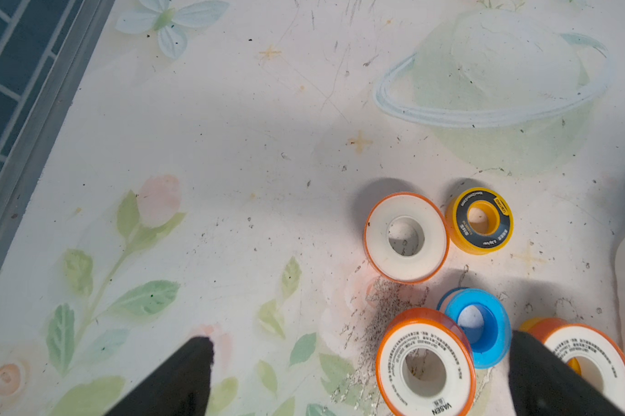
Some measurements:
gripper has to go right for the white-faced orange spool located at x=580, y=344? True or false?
True
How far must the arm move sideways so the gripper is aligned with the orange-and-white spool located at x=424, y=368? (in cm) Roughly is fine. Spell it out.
Five centimetres right
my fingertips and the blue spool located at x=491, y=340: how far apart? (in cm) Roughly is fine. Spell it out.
Twenty centimetres
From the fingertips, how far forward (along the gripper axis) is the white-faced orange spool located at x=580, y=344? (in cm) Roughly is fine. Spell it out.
Eight centimetres
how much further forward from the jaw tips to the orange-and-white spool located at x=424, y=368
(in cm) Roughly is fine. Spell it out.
Nine centimetres
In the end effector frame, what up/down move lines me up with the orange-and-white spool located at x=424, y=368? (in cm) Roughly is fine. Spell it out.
Sixteen centimetres down
